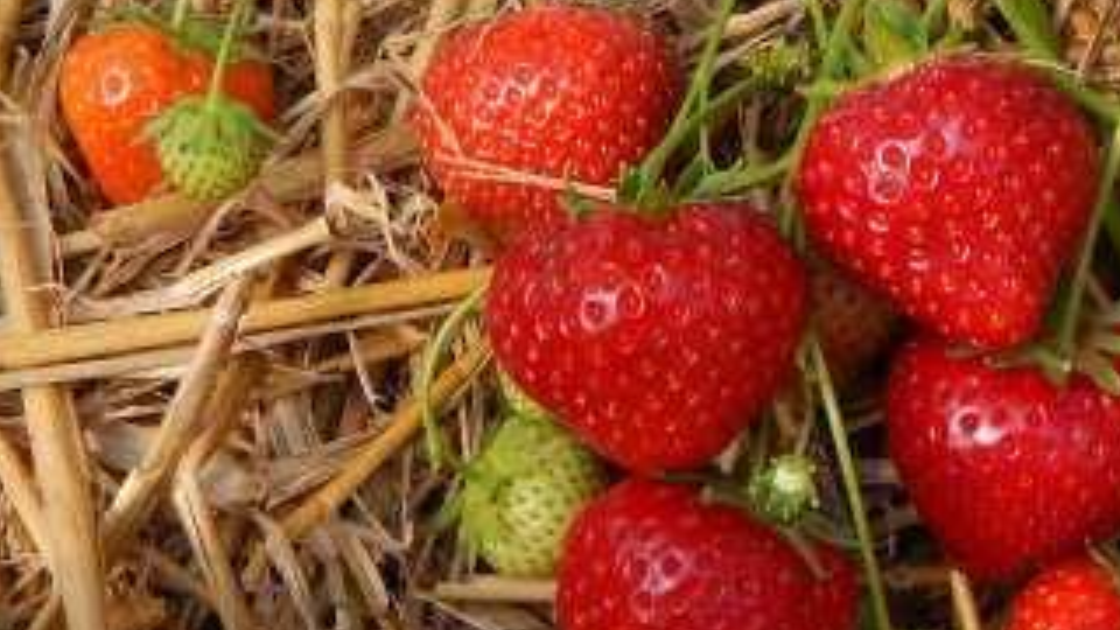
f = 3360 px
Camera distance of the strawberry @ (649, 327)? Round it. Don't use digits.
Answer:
forty centimetres
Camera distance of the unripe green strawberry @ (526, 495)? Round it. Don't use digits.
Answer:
forty-three centimetres
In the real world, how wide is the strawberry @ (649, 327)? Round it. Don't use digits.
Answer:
four centimetres
